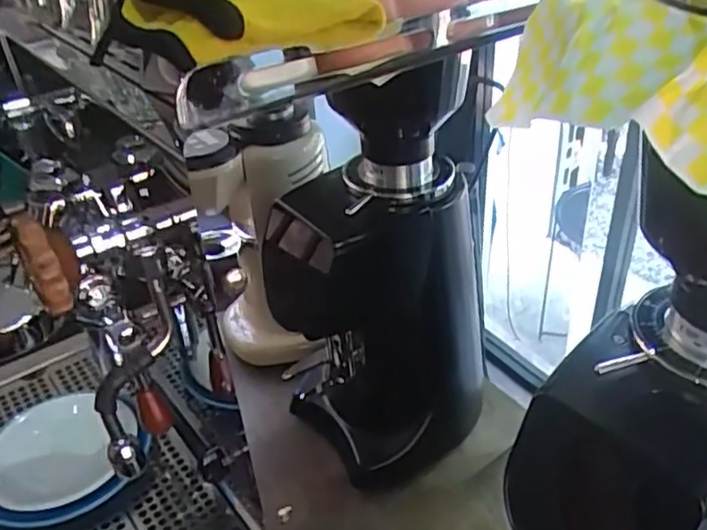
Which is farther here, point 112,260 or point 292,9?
point 112,260

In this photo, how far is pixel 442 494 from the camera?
2.501 feet

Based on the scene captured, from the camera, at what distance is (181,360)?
0.689 metres

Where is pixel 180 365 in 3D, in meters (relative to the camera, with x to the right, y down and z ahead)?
(-0.181, 0.105, 0.694)

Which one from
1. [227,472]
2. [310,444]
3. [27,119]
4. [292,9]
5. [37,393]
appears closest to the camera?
[292,9]

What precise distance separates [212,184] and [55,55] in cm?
21.1

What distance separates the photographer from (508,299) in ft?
6.946

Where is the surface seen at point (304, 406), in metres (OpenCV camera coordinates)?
(-0.065, 0.190, 0.881)

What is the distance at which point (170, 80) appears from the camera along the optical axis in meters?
0.435

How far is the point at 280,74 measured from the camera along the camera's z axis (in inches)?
14.63

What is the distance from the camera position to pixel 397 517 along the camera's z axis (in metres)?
0.747

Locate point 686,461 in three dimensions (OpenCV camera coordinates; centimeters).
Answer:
(20.9, 12.4, 40.4)

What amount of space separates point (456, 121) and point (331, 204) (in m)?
0.149

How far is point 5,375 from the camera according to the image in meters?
0.801

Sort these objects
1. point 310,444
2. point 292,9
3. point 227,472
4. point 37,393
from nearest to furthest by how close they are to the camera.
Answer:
point 292,9 < point 227,472 < point 37,393 < point 310,444

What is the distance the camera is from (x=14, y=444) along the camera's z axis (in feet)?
2.116

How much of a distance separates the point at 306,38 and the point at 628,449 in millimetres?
327

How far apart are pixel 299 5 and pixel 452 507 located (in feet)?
1.916

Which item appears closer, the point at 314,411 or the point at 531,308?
the point at 314,411

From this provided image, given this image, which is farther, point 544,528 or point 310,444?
point 310,444

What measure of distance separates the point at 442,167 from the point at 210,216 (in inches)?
11.05

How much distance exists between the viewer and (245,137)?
32.16 inches

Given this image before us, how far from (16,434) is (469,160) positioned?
0.528 meters
